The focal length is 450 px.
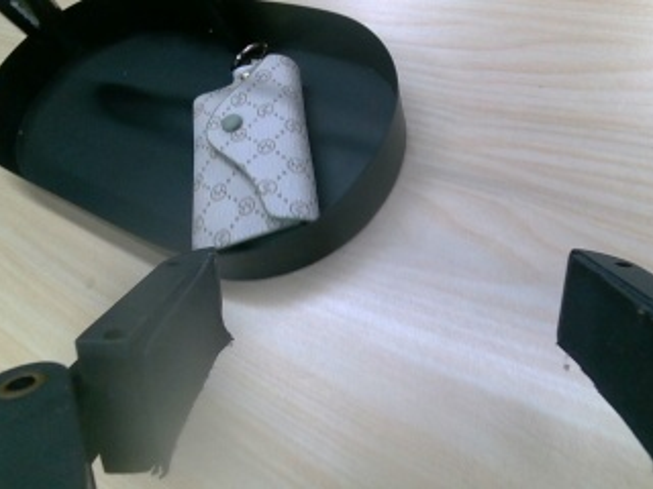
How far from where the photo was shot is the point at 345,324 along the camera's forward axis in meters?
0.19

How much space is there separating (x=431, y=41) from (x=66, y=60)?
0.27 m

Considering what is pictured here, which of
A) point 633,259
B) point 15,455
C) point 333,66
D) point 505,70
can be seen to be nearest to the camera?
point 15,455

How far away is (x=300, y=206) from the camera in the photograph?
194mm

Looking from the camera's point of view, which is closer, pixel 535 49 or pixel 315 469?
pixel 315 469

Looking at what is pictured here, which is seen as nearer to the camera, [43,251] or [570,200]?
[570,200]

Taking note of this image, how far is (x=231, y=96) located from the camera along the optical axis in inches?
9.10

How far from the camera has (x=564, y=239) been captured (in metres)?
0.18

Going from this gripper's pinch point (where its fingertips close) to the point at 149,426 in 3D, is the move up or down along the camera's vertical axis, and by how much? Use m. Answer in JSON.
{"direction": "down", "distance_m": 0.022}

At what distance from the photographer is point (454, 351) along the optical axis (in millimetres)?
171

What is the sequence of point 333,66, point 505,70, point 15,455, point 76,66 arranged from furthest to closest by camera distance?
1. point 76,66
2. point 333,66
3. point 505,70
4. point 15,455

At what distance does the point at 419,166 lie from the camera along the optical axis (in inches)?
8.39

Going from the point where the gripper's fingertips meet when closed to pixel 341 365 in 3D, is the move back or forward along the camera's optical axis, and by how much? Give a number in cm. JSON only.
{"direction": "forward", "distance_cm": 7.0}

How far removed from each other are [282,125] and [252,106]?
0.073 feet

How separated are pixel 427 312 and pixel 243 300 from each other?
0.09m

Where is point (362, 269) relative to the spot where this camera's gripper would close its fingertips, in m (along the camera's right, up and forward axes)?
(0.001, -0.005, 0.086)

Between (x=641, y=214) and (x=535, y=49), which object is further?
(x=535, y=49)

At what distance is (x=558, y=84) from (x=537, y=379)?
0.467ft

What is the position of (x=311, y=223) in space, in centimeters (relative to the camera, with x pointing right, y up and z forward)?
(-0.6, 0.9, 18.4)

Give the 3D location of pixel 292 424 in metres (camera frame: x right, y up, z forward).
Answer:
(-0.013, -0.072, 0.178)

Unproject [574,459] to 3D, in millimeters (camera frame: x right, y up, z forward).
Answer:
(83, -72, 144)

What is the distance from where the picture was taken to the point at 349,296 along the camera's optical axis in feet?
0.64

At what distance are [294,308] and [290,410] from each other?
43 mm

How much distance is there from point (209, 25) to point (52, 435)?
0.31 m

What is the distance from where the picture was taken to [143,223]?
25.0cm

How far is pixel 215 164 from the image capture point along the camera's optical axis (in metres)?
0.22

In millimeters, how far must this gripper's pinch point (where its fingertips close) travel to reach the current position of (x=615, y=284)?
50
